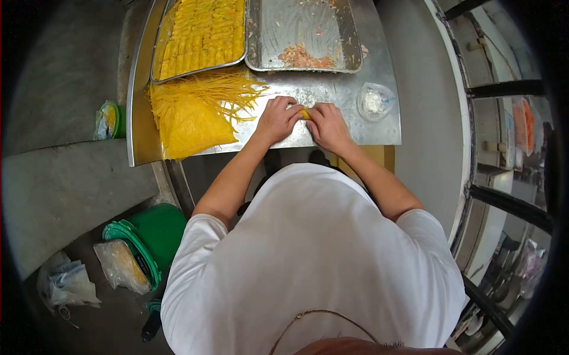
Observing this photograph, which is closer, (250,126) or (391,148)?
(250,126)

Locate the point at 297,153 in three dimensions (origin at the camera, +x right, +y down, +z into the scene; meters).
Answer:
(0.137, -0.190, 1.479)

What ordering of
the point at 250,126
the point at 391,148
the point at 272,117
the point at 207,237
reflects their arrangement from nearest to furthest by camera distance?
the point at 207,237, the point at 272,117, the point at 250,126, the point at 391,148

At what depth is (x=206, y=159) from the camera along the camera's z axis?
1568 millimetres

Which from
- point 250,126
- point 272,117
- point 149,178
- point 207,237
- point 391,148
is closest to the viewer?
point 207,237

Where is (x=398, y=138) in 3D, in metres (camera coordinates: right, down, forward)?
(0.417, -0.134, 0.539)

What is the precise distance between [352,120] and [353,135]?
46 millimetres

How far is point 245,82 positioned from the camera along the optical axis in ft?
1.62

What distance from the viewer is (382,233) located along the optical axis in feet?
0.70

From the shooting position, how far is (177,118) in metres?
0.49

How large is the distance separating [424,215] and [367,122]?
352mm

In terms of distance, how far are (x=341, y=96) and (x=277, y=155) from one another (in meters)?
0.90

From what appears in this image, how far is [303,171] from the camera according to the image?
39.1 cm

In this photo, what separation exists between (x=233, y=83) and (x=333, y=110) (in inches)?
11.96

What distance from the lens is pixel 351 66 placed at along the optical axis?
17.52 inches

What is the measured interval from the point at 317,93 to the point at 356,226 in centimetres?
42.2

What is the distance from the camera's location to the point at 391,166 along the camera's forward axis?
1232mm

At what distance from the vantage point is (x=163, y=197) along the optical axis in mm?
1140

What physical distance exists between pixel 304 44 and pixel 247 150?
15.20 inches

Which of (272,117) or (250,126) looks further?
(250,126)

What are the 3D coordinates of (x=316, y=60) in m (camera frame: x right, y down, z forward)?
(0.109, -0.354, 0.468)

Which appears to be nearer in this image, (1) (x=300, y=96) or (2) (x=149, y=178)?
(1) (x=300, y=96)

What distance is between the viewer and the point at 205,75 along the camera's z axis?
18.60 inches
